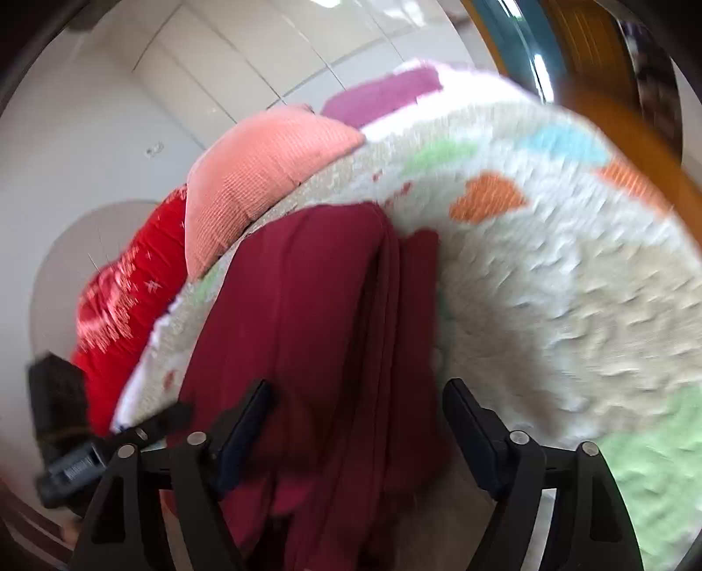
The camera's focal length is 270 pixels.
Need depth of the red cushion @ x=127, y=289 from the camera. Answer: 48.5 cm
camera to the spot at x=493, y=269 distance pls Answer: 14.2 cm
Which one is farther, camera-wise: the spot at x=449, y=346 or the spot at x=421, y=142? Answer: the spot at x=421, y=142
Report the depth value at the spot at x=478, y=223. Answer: 16.6 cm
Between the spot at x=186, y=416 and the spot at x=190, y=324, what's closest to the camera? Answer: the spot at x=186, y=416
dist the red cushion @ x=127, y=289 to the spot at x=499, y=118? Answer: 78.1 cm
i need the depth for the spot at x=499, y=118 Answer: 22.6 cm
